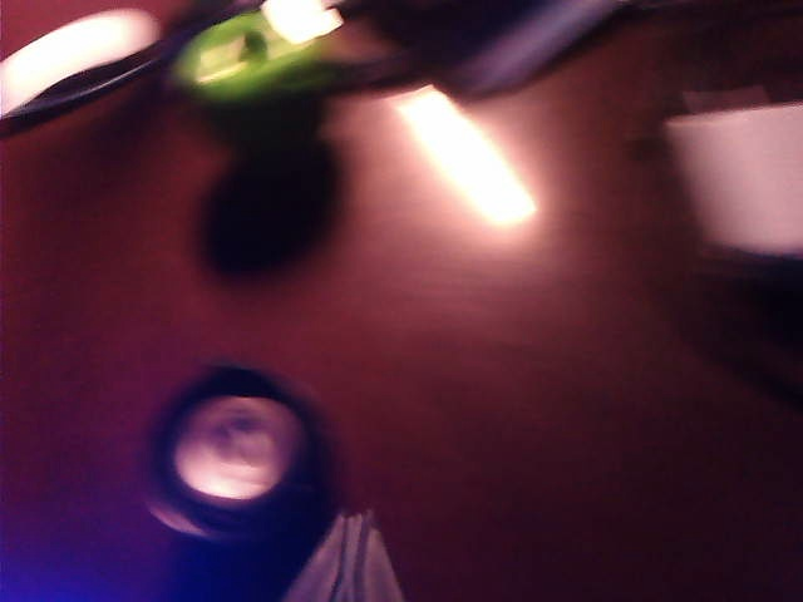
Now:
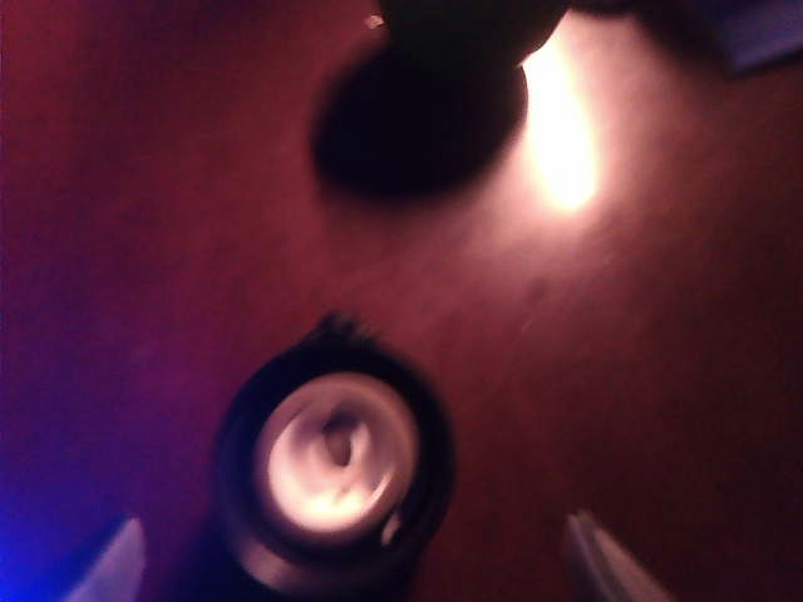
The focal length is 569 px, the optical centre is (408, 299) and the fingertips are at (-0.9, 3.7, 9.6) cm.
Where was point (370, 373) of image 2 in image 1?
[252, 393]
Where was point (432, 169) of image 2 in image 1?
[286, 239]
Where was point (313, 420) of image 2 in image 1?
[218, 430]
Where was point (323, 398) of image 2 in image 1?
[221, 416]
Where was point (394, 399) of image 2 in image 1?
[273, 407]
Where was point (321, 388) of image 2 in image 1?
[218, 410]
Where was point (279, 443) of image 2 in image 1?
[194, 450]
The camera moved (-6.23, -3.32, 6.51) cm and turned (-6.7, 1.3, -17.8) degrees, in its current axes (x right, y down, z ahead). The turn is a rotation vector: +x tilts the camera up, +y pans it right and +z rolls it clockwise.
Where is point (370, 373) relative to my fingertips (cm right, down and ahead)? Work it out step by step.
Same point in image 1: (252, 393)
Lens distortion: small
Corrected for the turn = (252, 393) rotated by (6.7, -1.3, 17.8) degrees = (228, 273)
Parallax in x = 228 - 370 = -142 px
Pixels from centre = 228 - 408 = -180 px
Depth = (focal length * move right - pixels from centre * move ahead) / parallax = (569 * (-6.23) - (-180) * 6.51) / (-142) = (-3544.87 - (-1171.8)) / (-142) = -2373.07 / (-142) = 16.7 cm
Right of the camera = (x - centre x) * depth / focal length = (370 - 408) * 16.7 / 569 = -1.1 cm
Down from the camera = (y - centre y) * depth / focal length = (373 - 299) * 16.7 / 569 = 2.2 cm
Offset = (right, down, depth) - fingertips = (-1.1, 2.2, 16.7) - (-0.9, 3.7, 9.6) = (-0.2, -1.5, 7.1) cm
Between the fingers? no
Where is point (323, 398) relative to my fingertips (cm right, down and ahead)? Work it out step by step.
Same point in image 1: (221, 416)
Lens distortion: small
Corrected for the turn = (221, 416) rotated by (6.7, -1.3, 17.8) degrees = (192, 286)
Parallax in x = 192 - 323 = -131 px
Pixels from centre = 192 - 408 = -216 px
Depth = (focal length * move right - pixels from centre * move ahead) / parallax = (569 * (-6.23) - (-216) * 6.51) / (-131) = (-3544.87 - (-1406.16)) / (-131) = -2138.71 / (-131) = 16.3 cm
Right of the camera = (x - centre x) * depth / focal length = (323 - 408) * 16.3 / 569 = -2.4 cm
Down from the camera = (y - centre y) * depth / focal length = (398 - 299) * 16.3 / 569 = 2.8 cm
Offset = (right, down, depth) - fingertips = (-2.4, 2.8, 16.3) - (-0.9, 3.7, 9.6) = (-1.5, -0.9, 6.7) cm
Between the fingers? no
